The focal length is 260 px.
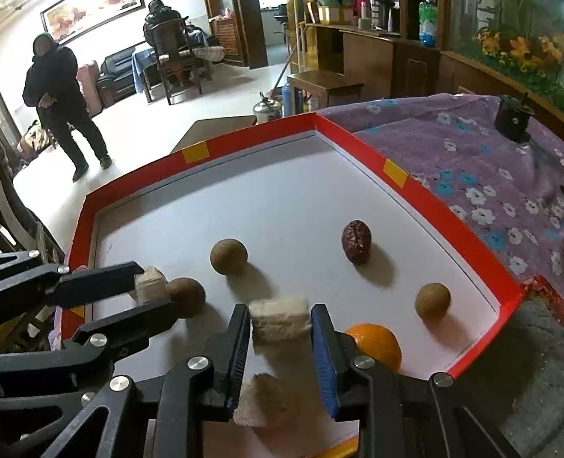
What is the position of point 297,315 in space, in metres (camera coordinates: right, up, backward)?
(0.007, -0.037, -0.109)

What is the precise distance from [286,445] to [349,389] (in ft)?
0.20

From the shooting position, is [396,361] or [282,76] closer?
[396,361]

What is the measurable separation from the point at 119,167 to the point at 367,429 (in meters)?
2.28

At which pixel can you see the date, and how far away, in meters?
(357, 242), 0.156 meters

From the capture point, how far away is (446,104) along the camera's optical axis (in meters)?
0.34

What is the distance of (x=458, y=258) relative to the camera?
0.15 metres

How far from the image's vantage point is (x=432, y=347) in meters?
0.12

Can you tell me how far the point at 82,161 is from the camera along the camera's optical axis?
184.2 centimetres

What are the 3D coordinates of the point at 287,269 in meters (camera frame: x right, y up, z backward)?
(0.004, -0.025, -0.163)

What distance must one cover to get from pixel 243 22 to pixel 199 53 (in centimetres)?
89.0

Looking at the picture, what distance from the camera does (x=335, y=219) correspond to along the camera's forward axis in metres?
0.19

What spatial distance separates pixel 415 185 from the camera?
177 mm

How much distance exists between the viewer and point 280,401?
9.5cm

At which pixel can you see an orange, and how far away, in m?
[376,344], 0.100 m

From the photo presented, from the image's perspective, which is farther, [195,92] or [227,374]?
[195,92]

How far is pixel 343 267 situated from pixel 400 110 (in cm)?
27.7

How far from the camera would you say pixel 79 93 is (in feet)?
4.56

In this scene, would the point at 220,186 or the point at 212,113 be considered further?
the point at 212,113

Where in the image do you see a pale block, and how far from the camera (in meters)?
[280, 319], 0.109 meters
